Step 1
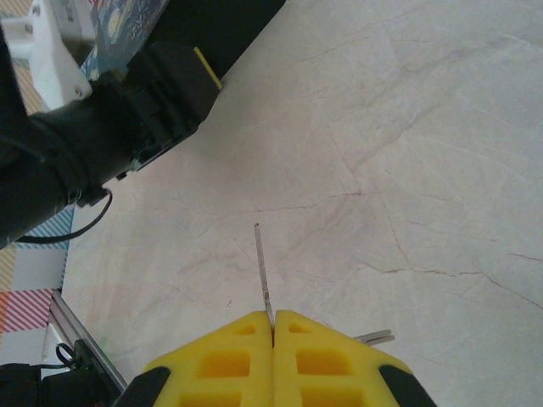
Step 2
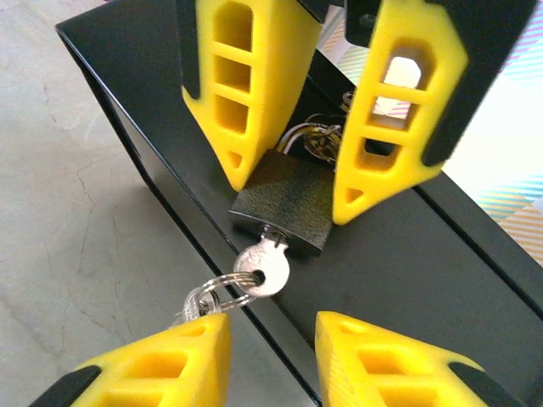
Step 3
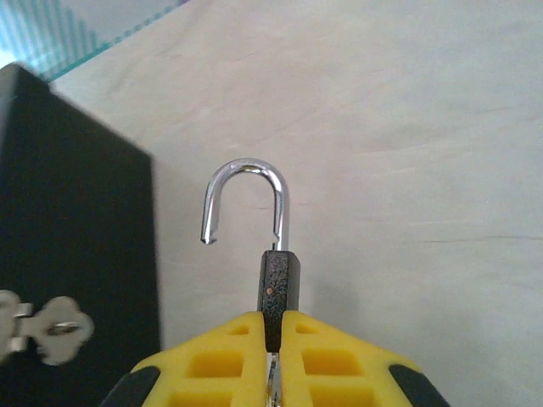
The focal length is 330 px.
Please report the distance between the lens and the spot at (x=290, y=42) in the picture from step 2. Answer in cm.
9.2 centimeters
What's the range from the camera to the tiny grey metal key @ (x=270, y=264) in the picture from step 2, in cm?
10.2 centimeters
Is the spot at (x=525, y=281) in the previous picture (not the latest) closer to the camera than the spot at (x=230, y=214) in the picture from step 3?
Yep
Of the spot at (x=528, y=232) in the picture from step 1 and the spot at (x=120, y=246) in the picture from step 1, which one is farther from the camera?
The spot at (x=120, y=246) in the picture from step 1
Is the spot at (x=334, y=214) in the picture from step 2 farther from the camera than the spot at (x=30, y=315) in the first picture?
Nope
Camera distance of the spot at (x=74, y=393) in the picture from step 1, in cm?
44.6 centimeters
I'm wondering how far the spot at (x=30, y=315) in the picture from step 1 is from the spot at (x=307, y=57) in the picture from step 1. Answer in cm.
76.7 centimeters
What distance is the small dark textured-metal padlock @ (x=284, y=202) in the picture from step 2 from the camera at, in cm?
10.6 centimeters
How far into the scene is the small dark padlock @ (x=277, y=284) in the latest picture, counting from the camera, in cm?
9.3 centimeters
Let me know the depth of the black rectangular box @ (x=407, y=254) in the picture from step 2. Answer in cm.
11.9 centimeters
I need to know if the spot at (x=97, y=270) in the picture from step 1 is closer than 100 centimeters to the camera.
Yep
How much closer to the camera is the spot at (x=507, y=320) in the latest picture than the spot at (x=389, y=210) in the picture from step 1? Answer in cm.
9.5 centimeters
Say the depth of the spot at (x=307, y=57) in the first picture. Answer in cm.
26.6 centimeters
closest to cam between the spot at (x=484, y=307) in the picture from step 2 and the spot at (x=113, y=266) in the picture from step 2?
The spot at (x=484, y=307) in the picture from step 2
